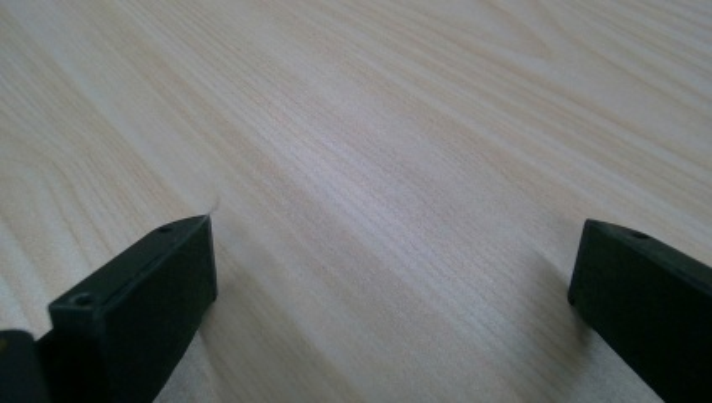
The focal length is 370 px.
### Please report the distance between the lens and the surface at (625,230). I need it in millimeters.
About 73 mm

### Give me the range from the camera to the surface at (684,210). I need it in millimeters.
About 108 mm

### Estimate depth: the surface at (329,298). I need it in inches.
About 3.8 in

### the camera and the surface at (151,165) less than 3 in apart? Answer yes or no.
No

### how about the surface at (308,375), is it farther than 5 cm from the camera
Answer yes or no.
Yes

